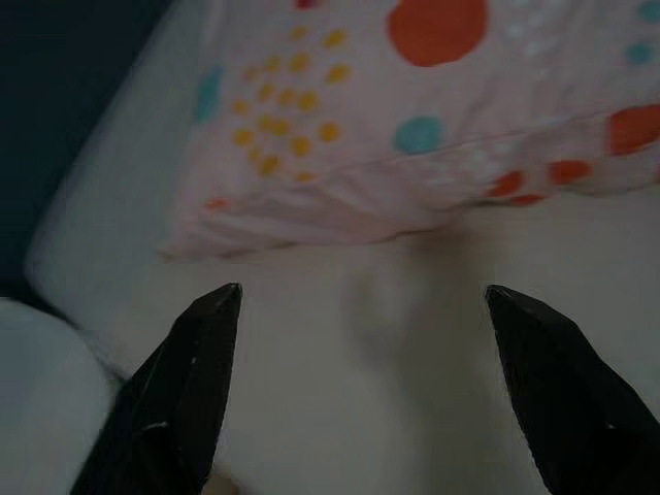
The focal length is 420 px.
the spot at (347, 395) z-depth - 12.8 in.
camera range to the spot at (461, 18) - 10.1 in.
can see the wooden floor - No.
